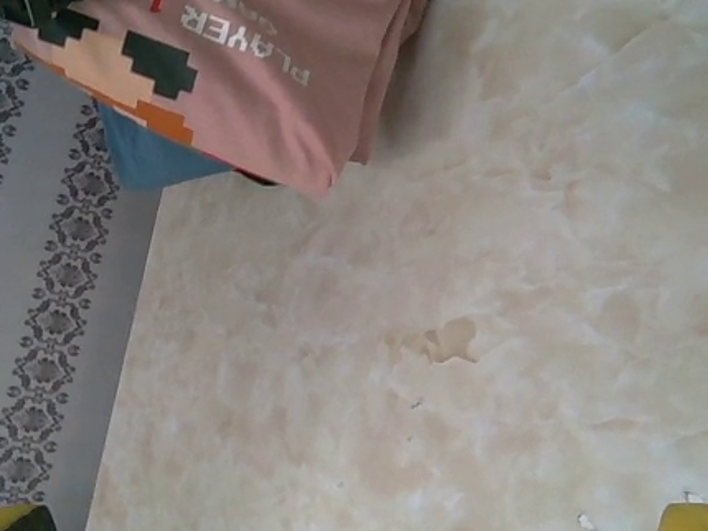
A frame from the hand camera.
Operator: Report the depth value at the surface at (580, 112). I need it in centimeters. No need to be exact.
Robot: 36 cm
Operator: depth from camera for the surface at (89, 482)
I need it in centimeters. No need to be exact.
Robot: 80 cm
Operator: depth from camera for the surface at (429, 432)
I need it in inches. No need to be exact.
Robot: 15 in
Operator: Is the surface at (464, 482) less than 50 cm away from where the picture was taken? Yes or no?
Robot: yes
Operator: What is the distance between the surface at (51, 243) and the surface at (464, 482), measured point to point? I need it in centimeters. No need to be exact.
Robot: 63 cm
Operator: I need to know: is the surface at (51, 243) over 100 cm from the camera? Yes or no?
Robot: no
